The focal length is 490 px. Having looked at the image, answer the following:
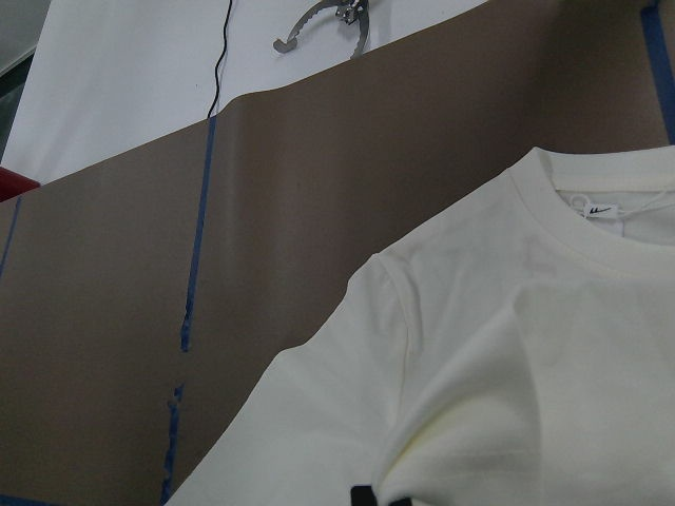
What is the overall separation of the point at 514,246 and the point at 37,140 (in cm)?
104.3

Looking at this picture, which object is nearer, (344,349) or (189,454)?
(344,349)

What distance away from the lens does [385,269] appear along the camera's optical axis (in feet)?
1.167

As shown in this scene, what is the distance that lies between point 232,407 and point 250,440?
0.112ft

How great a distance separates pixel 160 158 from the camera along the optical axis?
561mm

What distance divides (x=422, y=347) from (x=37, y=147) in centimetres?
99.9

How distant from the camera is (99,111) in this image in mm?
905

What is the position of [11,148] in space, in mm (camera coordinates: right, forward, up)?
(-725, 1075, 229)

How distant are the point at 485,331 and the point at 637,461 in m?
0.104

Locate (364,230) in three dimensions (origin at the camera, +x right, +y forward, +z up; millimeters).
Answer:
(20, 381, 17)

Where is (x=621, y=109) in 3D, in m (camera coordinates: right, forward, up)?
(0.178, 0.306, 0.090)

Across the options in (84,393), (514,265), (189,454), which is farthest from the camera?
(84,393)

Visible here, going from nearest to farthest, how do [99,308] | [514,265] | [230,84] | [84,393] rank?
1. [514,265]
2. [84,393]
3. [99,308]
4. [230,84]

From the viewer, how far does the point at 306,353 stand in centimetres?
37.1

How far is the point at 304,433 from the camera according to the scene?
351mm

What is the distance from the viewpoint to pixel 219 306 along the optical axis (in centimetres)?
43.8

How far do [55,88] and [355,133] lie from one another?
0.924m

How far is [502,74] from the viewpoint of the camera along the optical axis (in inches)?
14.13

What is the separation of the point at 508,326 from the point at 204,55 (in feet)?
2.313

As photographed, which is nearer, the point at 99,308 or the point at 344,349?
the point at 344,349

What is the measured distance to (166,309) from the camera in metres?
0.475

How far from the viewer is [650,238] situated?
0.276m

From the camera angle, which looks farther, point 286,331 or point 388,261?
point 286,331
